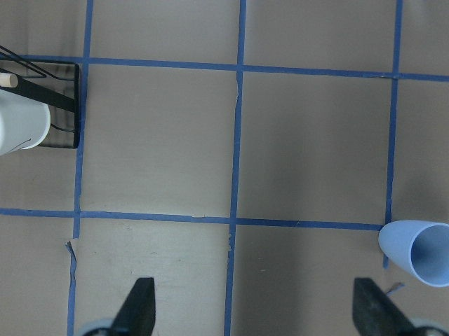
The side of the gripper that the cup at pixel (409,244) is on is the right.
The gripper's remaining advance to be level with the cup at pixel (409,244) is 24 centimeters.
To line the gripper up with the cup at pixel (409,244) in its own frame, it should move 22 centimeters to the right and 6 centimeters down.
